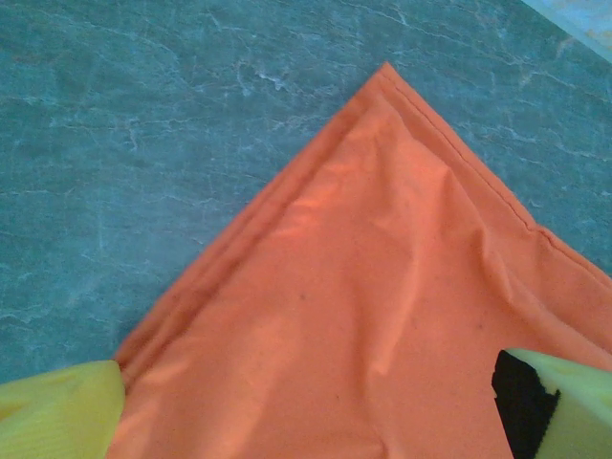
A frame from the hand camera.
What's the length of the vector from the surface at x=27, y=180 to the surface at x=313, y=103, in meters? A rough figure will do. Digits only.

0.19

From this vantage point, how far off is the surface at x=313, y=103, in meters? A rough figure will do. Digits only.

0.29

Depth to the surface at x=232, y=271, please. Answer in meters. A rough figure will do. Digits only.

0.25

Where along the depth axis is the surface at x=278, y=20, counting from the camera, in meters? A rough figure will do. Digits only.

0.29

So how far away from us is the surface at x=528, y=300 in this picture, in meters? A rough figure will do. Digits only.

0.32

